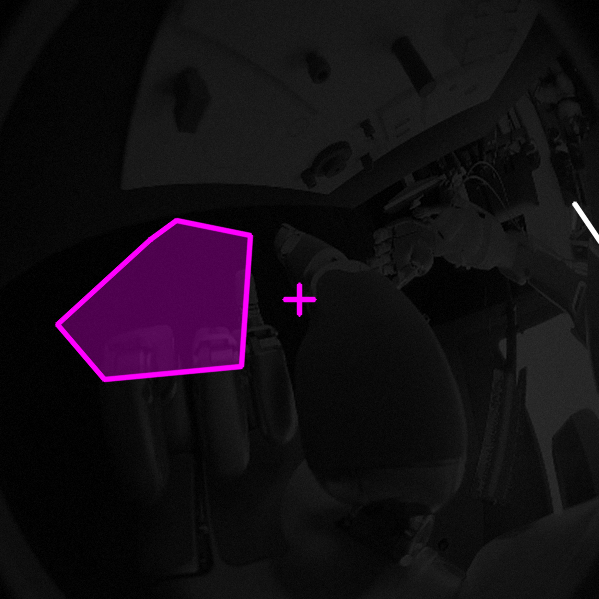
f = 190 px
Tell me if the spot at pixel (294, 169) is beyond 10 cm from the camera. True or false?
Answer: true
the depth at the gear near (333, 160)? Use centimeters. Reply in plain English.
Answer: Measured from the camera, the gear near (333, 160) is 24 cm away.
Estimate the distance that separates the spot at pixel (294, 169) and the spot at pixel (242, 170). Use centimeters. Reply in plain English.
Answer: Taking depth into account, the spot at pixel (294, 169) and the spot at pixel (242, 170) are 9 cm apart.
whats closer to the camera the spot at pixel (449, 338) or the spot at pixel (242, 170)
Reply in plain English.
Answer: Depth-wise, of the spot at pixel (449, 338) and the spot at pixel (242, 170), the nearer is the spot at pixel (242, 170).
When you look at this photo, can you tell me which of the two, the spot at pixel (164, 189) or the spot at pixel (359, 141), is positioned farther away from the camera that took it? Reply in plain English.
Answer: For the spot at pixel (164, 189) versus the spot at pixel (359, 141), the deeper object is the spot at pixel (359, 141).
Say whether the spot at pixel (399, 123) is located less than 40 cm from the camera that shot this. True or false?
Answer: true
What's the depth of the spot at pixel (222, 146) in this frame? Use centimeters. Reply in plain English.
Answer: The spot at pixel (222, 146) sits 14 cm from the camera.
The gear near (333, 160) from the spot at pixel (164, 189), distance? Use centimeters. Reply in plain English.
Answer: A string stretched from the gear near (333, 160) to the spot at pixel (164, 189) would measure 21 cm.
